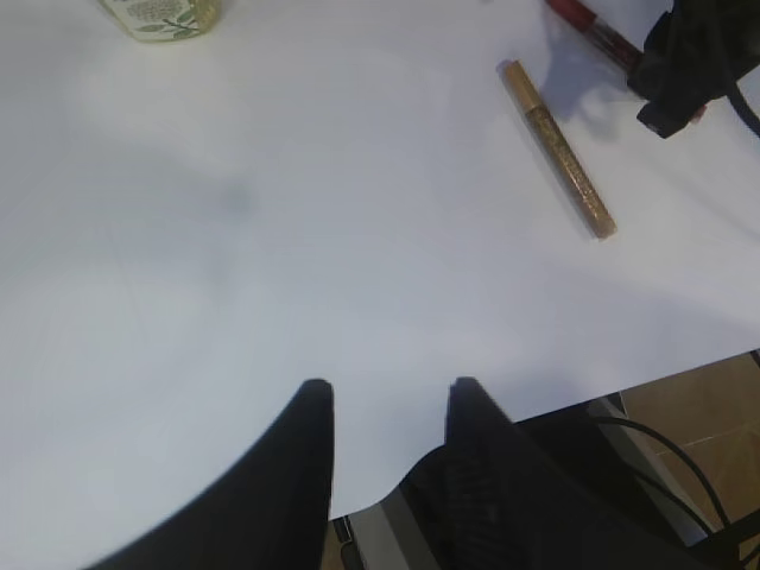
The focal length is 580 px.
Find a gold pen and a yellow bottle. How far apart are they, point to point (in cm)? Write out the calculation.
Gold pen: at (539, 118), depth ≈ 37.6 cm
Yellow bottle: at (151, 20), depth ≈ 32.8 cm
Difference in the image plane ≈ 23.3 cm
Depth difference = 37.6 - 32.8 = 4.8 cm
Distance = √(difference in the image plane² + depth difference²) = √(23.3² + 4.8²) = 23.8 cm
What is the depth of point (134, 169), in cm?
36.1
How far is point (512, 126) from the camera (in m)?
0.39
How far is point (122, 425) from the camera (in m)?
0.36
